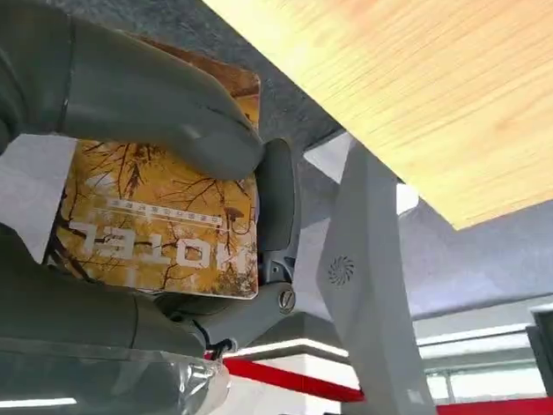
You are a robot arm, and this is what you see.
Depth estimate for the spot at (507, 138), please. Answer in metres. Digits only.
0.320
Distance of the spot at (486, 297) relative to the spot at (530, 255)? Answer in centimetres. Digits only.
66.6
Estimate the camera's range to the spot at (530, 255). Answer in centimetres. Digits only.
222.5
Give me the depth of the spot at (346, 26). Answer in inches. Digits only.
9.5
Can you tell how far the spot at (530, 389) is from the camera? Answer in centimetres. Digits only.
294.7
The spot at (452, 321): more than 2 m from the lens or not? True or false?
True.
